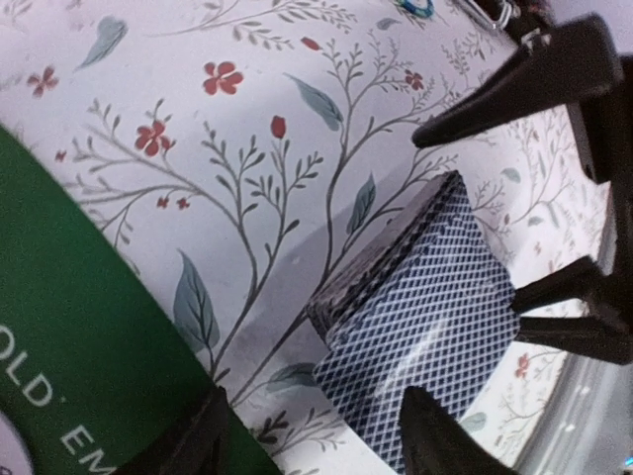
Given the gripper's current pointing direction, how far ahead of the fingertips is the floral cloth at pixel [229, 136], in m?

0.054 metres.

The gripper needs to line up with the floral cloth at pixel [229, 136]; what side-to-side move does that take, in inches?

1.2 inches to the left.

